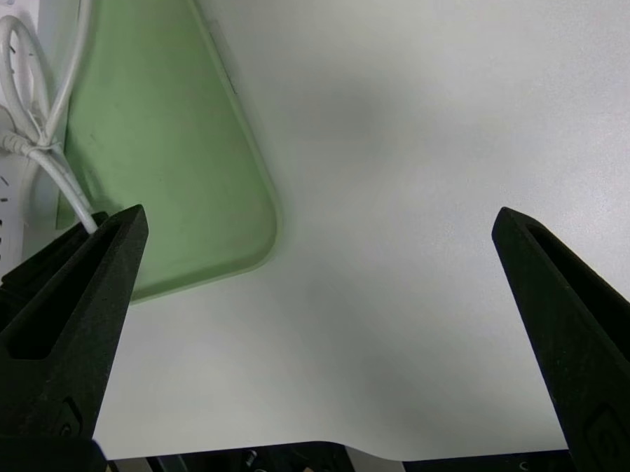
> How much distance separates the camera from the spot at x=563, y=314 (mm)?
87 millimeters
> What's the depth to the spot at x=281, y=241 (mm)?
280 millimeters
> How far do you reckon the spot at x=539, y=137 is from the spot at x=563, y=314 (mm)?
166 millimeters
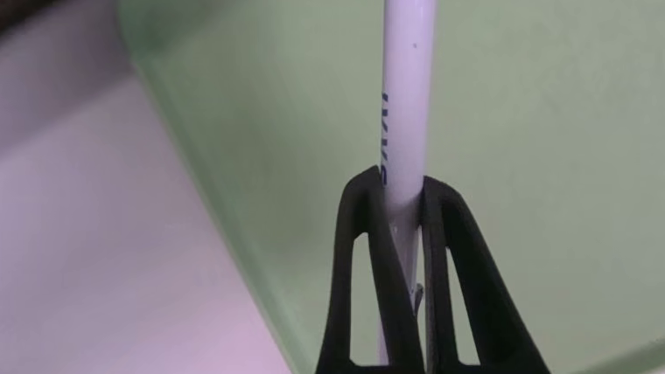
> How much distance separates the camera from the spot at x=563, y=43 (mm)?
246 millimeters
> What's the depth to the spot at x=607, y=318 (mm)?
250 millimeters
> How far do you reckon the spot at x=337, y=72 is from the spot at x=313, y=45 (mm)?
17 millimeters
